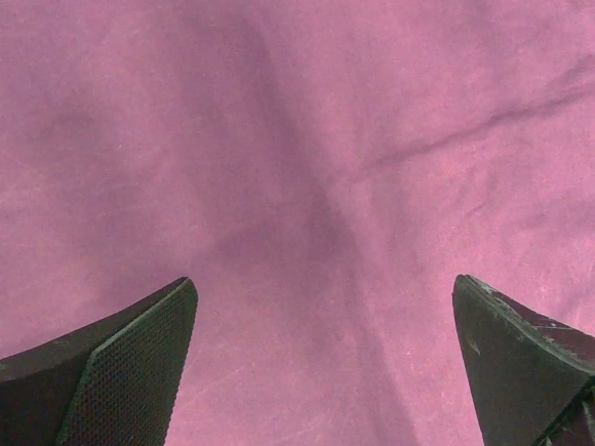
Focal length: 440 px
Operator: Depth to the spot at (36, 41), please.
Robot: 19.9 cm.
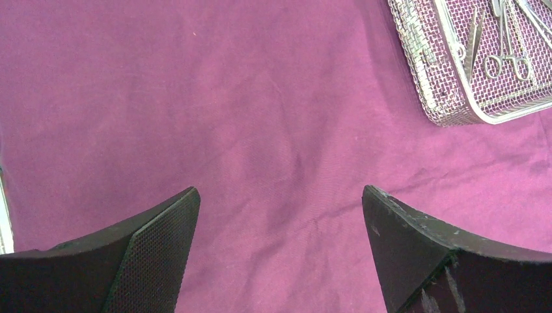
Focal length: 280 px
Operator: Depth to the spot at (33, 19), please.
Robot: 24.6 cm.
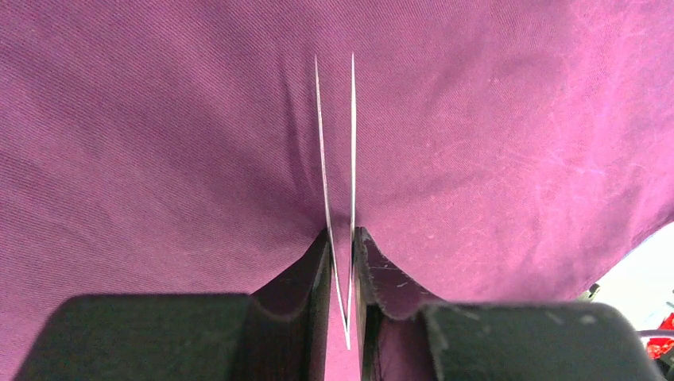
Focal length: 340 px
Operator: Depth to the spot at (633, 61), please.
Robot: 18.9 cm.
